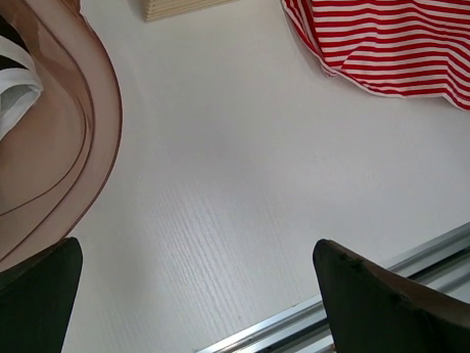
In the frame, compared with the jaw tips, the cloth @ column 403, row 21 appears higher.
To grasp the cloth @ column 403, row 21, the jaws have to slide right.
